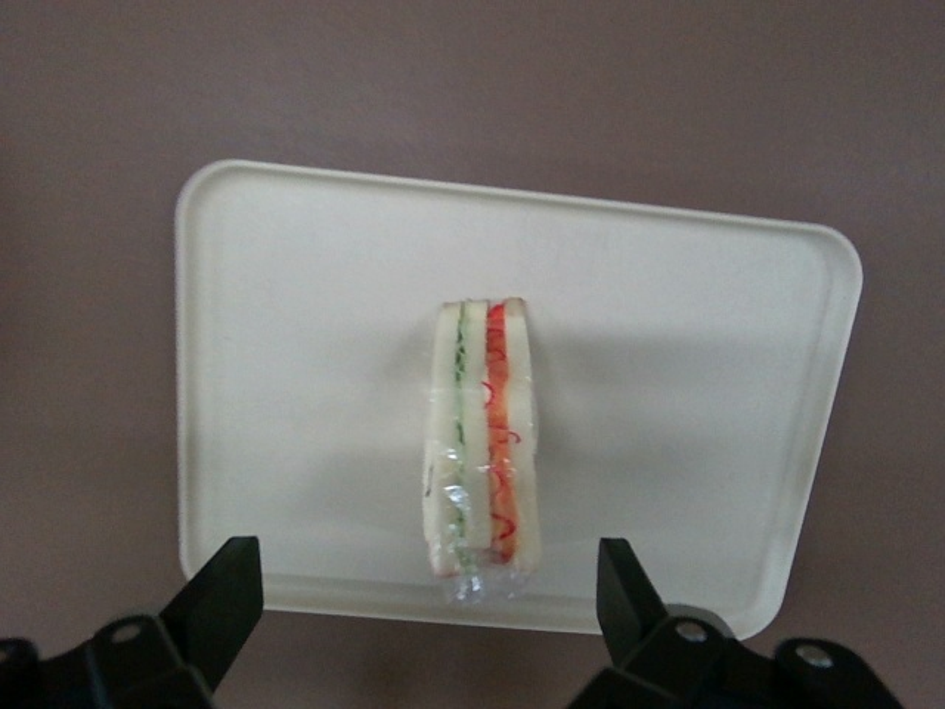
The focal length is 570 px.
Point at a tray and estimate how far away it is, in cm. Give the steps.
Position in the image: (296, 386)
Opposite edges: (177, 376), (820, 447)
Size in pixels = √((820 − 177)² + (447 − 376)²) = 647 px
True size ≈ 39.0 cm
Depth = focal length × true size / size in pixels = 570 × 39.0 / 647 = 34.4 cm
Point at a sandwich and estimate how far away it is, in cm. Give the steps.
Position in the image: (482, 452)
Opposite edges: (424, 450), (536, 447)
Size in pixels = √((536 − 424)² + (450 − 447)²) = 112 px
True size ≈ 5.3 cm
Depth = focal length × true size / size in pixels = 570 × 5.3 / 112 = 27.0 cm
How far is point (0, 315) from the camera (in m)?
0.325
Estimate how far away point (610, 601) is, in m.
0.133
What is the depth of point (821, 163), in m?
0.315
